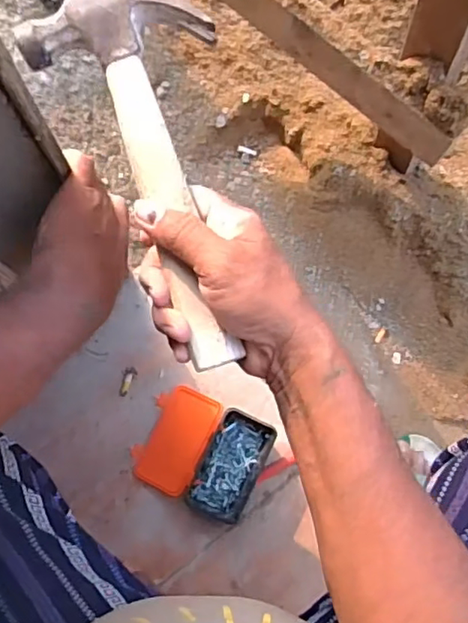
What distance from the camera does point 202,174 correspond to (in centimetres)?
92.2

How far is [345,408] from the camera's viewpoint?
355 mm

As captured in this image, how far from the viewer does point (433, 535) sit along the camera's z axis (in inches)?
13.24

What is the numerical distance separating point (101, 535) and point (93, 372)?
0.743 ft

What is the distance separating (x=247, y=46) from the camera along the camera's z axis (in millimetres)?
912

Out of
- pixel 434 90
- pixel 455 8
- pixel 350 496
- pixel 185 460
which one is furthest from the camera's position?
pixel 185 460

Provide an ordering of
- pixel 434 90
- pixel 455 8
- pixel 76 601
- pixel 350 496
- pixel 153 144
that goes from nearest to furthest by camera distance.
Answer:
pixel 350 496 < pixel 153 144 < pixel 76 601 < pixel 455 8 < pixel 434 90

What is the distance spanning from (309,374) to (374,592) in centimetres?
14.1

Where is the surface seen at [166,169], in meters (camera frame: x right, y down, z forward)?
(-0.043, -0.090, 0.392)

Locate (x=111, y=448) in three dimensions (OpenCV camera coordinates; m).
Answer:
(-0.171, 0.194, 0.802)

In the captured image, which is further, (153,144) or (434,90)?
(434,90)

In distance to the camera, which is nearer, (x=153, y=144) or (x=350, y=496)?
(x=350, y=496)

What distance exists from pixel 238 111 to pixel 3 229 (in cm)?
50.1

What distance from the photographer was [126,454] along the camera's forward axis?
2.636 ft

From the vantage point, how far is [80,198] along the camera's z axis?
48.6 cm

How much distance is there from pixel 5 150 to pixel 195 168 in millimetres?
503

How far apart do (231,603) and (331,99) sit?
2.260 feet

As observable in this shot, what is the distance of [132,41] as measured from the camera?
1.303 feet

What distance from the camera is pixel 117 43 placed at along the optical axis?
1.300 feet

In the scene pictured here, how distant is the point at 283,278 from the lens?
36.8 cm

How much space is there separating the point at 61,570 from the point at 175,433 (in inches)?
12.70

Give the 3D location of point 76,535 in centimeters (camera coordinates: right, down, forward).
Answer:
(-14.7, 21.1, 52.6)

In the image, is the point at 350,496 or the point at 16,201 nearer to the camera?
the point at 350,496
